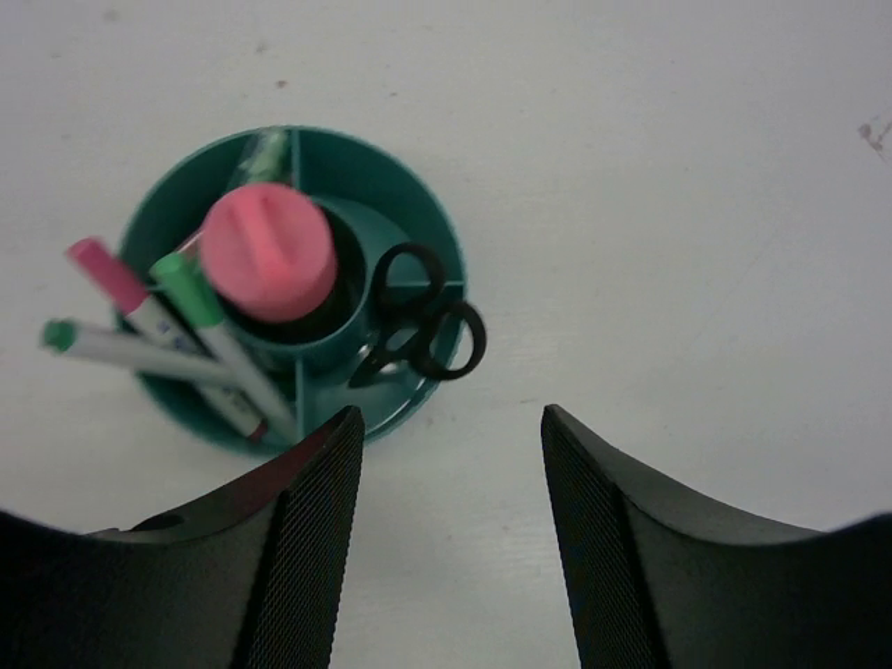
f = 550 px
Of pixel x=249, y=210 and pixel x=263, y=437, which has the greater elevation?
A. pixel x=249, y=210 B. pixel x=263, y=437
A. pixel x=249, y=210

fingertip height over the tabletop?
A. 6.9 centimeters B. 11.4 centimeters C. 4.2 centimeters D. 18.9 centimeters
D. 18.9 centimeters

